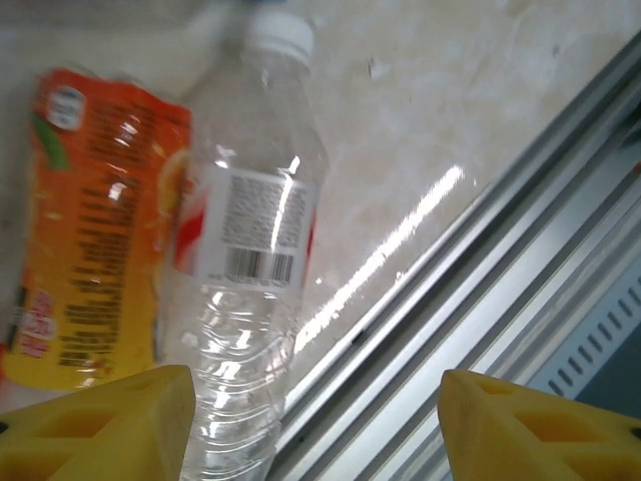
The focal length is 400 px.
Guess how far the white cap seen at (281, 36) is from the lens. 6.7 inches
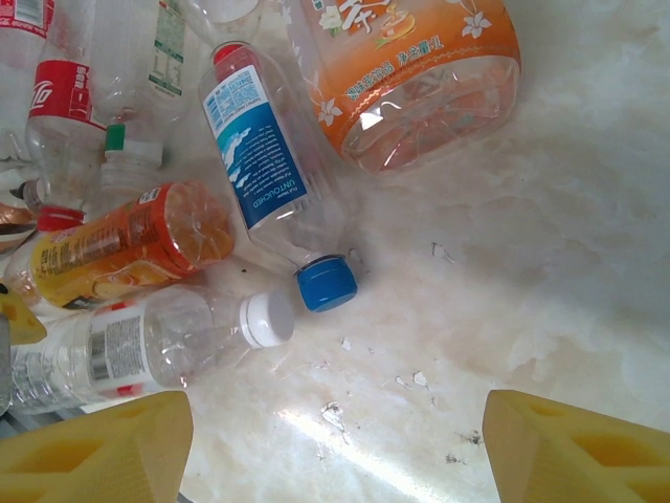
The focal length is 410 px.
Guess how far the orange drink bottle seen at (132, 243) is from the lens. 9.8 inches
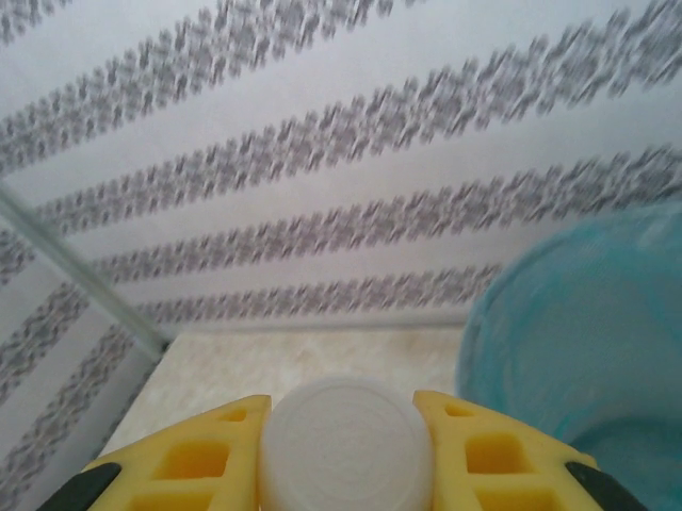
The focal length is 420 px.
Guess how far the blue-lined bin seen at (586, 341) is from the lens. 13.7 inches
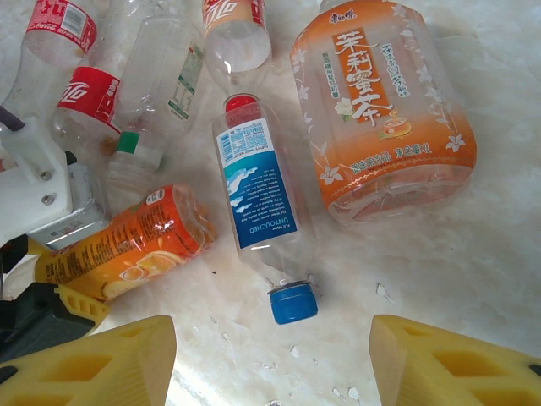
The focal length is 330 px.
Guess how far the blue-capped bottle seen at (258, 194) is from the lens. 8.9 inches
